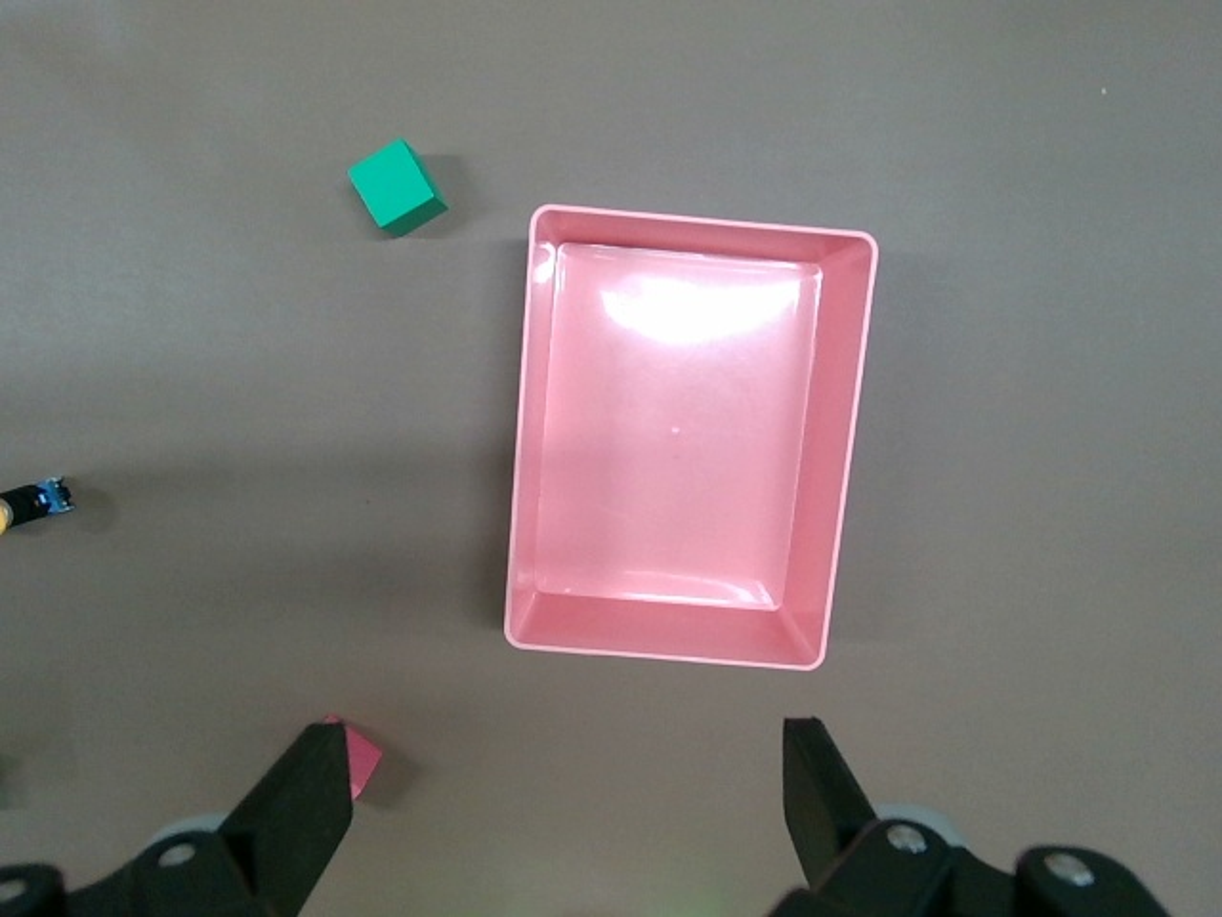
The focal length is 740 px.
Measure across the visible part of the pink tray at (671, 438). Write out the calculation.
True size ≈ 33.0 cm
Edge pixels: (666, 657), (705, 219)
Size in the image = √((705 − 666)² + (657 − 219)²) = 440 px
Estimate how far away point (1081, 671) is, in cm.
66.8
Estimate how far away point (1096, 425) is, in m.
0.632
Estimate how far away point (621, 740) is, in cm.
68.1
